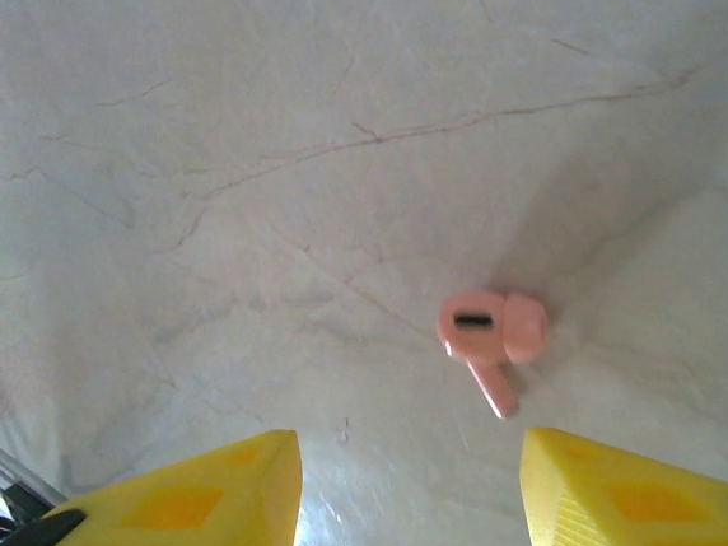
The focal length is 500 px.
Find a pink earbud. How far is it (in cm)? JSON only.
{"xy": [488, 329], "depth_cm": 10.4}
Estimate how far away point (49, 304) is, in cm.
24.1
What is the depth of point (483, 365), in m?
0.11
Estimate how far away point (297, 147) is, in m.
0.12
